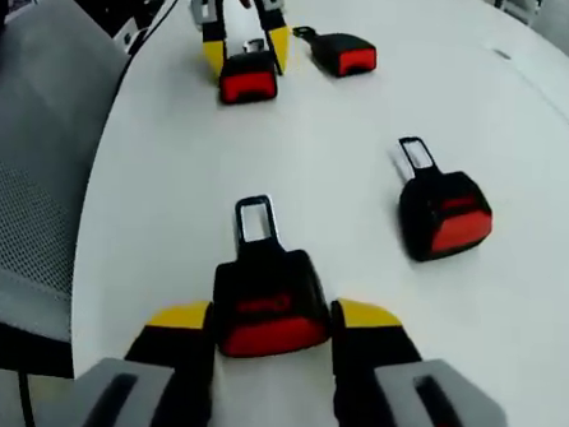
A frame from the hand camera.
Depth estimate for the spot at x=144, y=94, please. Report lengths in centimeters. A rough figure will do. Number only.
26

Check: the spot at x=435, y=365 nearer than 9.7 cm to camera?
Yep

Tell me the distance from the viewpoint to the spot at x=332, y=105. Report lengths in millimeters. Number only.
219

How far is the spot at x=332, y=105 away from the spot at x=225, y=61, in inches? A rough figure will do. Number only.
4

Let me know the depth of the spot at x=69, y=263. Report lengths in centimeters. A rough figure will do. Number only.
17

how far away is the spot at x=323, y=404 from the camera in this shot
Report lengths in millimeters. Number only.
105

